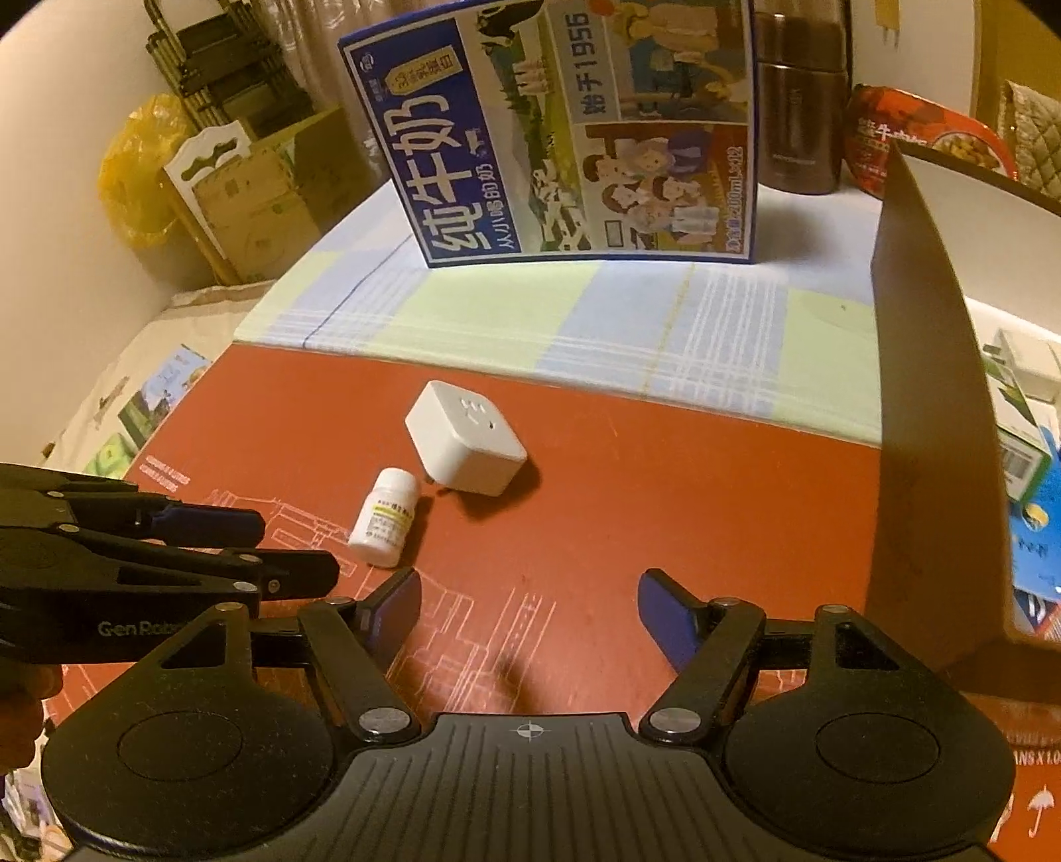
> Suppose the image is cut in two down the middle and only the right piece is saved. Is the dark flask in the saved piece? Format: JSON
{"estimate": "yes"}
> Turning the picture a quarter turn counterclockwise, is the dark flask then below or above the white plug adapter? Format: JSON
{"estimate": "above"}
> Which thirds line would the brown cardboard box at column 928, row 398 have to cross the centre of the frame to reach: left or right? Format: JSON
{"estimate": "left"}
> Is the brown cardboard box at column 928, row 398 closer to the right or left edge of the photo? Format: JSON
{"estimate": "right"}
